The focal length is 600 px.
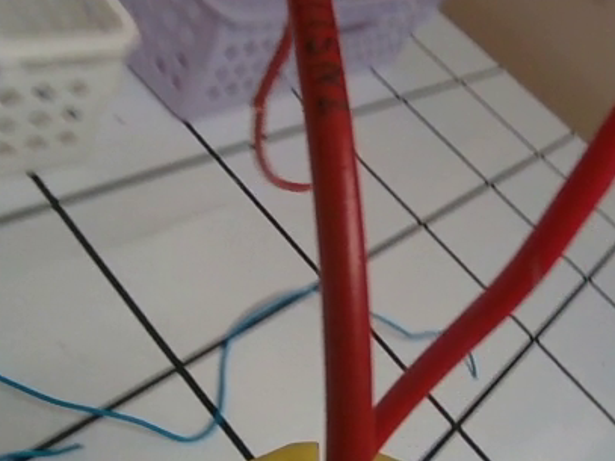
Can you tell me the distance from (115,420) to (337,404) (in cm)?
20.5

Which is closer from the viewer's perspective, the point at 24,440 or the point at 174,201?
the point at 24,440

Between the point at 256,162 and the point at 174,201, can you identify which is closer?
the point at 174,201

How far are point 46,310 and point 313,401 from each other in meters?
0.12

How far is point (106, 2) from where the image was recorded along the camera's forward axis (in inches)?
10.20

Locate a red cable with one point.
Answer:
[325, 195]

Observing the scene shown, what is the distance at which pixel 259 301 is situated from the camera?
0.29 m

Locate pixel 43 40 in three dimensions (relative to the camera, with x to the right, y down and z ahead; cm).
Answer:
(-9.8, -7.0, 22.4)

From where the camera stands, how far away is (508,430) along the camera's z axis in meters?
0.31

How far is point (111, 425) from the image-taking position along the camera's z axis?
0.23 metres

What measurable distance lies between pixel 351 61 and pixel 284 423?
28.9cm

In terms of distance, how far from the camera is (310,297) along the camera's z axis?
310mm

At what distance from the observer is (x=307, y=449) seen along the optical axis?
8.8cm

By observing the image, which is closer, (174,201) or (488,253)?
(174,201)

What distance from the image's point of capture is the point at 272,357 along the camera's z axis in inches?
10.88

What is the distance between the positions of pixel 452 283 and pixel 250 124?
16.1cm

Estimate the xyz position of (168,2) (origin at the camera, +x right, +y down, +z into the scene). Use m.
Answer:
(-0.073, -0.119, 0.319)

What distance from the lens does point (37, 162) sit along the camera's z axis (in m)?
0.28
